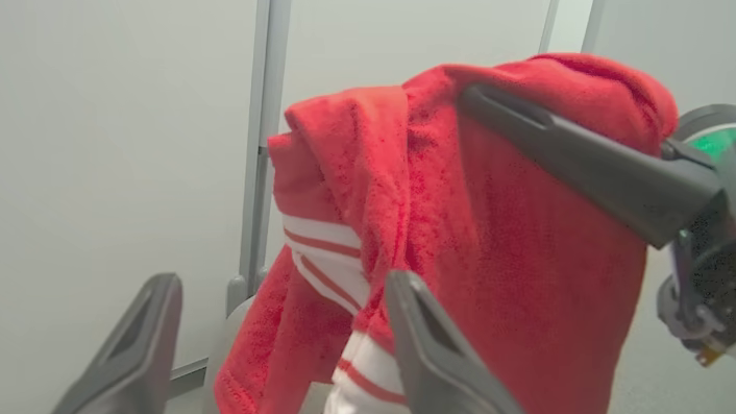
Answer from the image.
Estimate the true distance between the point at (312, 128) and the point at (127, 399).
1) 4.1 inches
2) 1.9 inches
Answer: 1
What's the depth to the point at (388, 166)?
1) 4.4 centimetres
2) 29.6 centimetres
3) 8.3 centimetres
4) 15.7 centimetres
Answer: 4
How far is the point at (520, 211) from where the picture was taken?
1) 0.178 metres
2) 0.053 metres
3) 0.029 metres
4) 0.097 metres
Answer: 1
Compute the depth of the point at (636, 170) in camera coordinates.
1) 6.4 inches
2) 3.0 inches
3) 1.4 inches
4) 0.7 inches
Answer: 1
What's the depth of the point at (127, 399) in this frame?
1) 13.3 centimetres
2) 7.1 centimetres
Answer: 2
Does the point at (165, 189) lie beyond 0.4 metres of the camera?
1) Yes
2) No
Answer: 1
